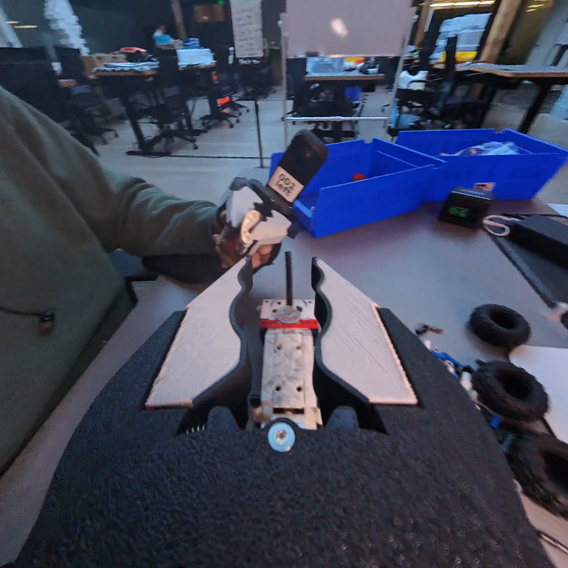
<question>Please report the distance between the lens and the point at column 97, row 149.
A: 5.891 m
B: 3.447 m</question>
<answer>B</answer>
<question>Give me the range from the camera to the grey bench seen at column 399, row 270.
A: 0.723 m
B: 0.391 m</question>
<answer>B</answer>
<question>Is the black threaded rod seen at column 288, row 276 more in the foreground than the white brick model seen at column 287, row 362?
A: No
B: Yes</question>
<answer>A</answer>
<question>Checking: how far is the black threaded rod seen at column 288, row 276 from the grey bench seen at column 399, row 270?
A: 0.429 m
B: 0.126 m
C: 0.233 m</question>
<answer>C</answer>
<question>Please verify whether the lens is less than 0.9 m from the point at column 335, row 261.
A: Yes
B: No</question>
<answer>A</answer>
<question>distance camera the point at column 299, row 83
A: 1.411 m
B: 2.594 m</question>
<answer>B</answer>
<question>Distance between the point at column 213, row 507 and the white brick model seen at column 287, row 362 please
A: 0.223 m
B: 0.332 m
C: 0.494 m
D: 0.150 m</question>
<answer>D</answer>
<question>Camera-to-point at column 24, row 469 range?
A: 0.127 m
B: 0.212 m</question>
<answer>B</answer>
